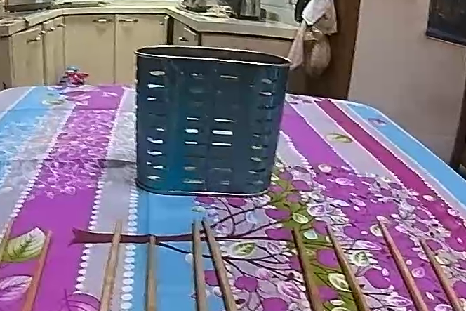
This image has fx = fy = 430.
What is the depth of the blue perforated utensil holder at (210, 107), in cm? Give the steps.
Actual size ≈ 14.2 cm
Edges: (137, 118), (279, 121)
Apparent size = √((279 − 137)² + (121 − 118)²) = 142 px
Distance = focal length × actual size / apparent size = 430 × 14.2 / 142 = 43.0 cm
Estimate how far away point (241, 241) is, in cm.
38.1
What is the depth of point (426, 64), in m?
1.592
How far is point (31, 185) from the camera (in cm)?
45.4
